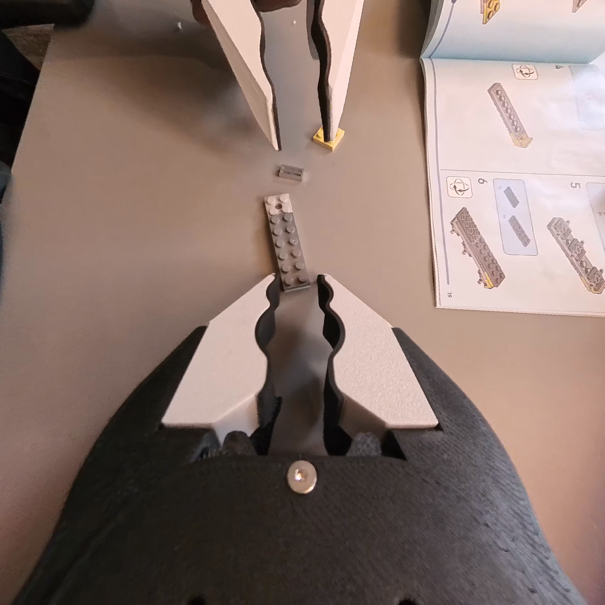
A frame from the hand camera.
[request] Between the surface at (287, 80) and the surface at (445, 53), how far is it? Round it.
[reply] 12 cm.
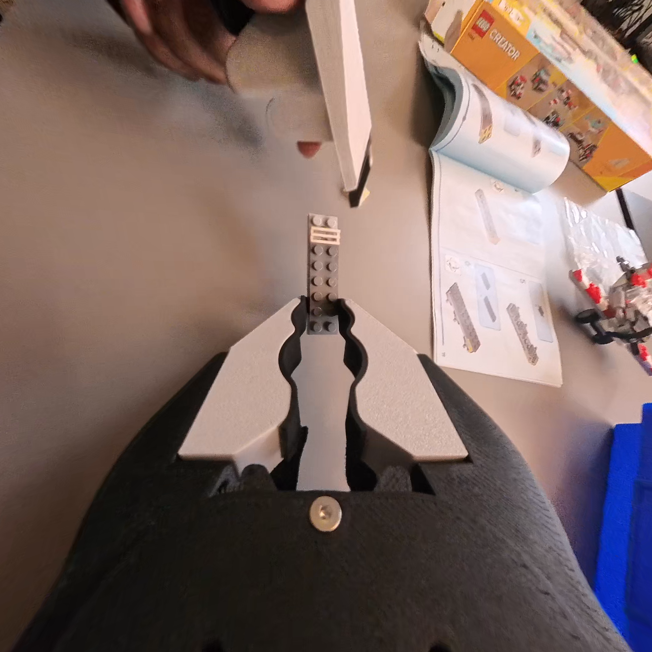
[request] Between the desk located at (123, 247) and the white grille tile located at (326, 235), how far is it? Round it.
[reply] 11 cm.
